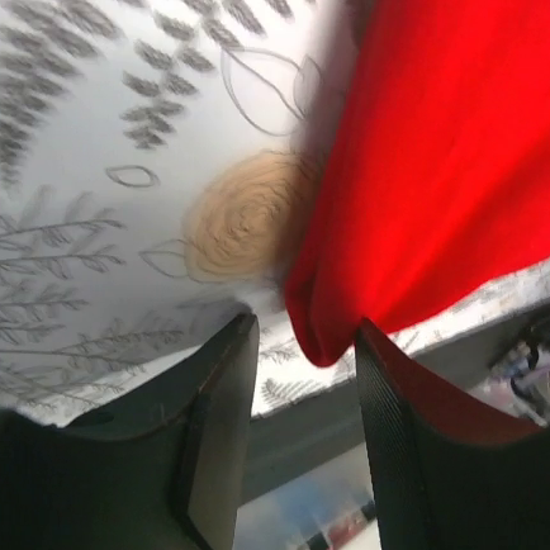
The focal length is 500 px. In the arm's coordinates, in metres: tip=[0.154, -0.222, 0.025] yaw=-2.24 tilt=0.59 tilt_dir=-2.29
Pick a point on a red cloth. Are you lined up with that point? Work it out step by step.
Red cloth: pixel (527, 90)
Spot straight below the gripper: (301, 325)
Offset right in the picture ≈ 0.072 m
Offset up in the picture ≈ 0.054 m
Picture right, in the arm's axes = (cos(yaw), sin(yaw)) = (cos(-2.24), sin(-2.24)) = (-0.620, -0.784)
Picture up, in the arm's axes = (-sin(yaw), cos(yaw)) = (0.784, -0.620)
Move = offset right × picture right + offset up × picture up = 0.072 × (-0.620, -0.784) + 0.054 × (0.784, -0.620) = (-0.002, -0.090) m
Goal = tip + move = (0.154, -0.222) + (-0.002, -0.090) = (0.152, -0.312) m
Distance to move = √((-0.002)² + (-0.090)²) = 0.090 m
Lined up (within 0.02 m)? 0.090 ≥ 0.02, so no
